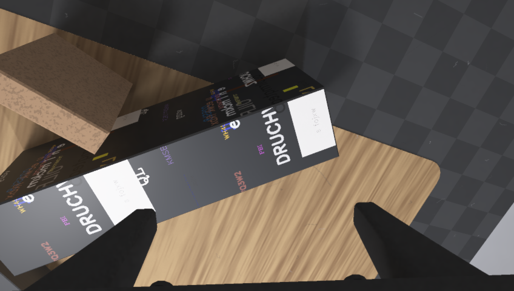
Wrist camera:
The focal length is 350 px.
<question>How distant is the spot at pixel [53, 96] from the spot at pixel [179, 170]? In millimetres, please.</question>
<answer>approx. 63mm</answer>
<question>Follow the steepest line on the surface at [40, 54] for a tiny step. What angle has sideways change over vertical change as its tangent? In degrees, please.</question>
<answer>approx. 0°</answer>
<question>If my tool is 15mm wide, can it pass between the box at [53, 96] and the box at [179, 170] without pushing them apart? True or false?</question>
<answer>false</answer>
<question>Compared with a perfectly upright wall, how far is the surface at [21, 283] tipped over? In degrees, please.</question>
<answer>approx. 0°</answer>
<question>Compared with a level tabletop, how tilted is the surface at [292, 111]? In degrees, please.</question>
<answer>approx. 0°</answer>
